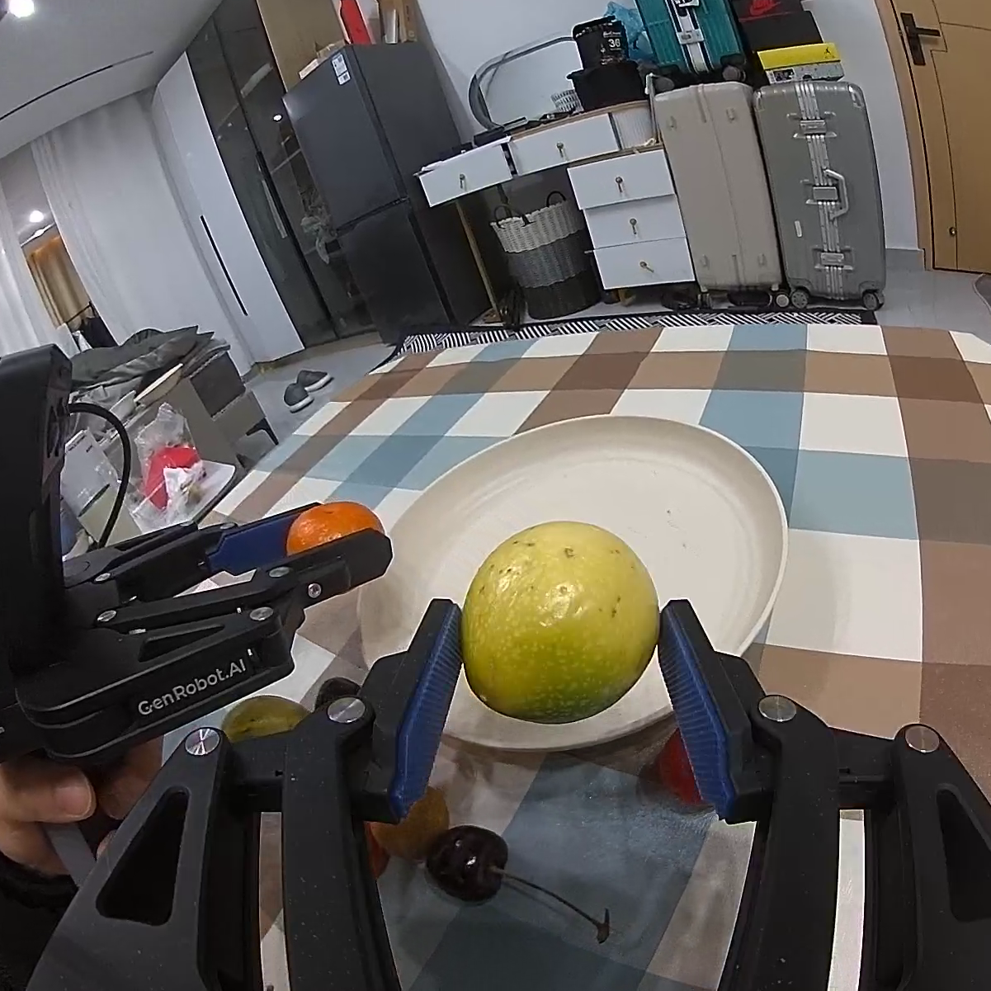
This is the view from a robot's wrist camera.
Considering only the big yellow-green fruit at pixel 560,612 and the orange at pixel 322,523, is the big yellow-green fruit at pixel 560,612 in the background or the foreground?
the foreground
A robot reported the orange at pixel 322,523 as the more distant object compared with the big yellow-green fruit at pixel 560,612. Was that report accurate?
yes
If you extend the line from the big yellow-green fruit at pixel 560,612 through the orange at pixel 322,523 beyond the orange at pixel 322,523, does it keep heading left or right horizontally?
left
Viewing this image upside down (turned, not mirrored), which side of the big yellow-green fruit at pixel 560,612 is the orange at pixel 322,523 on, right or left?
right
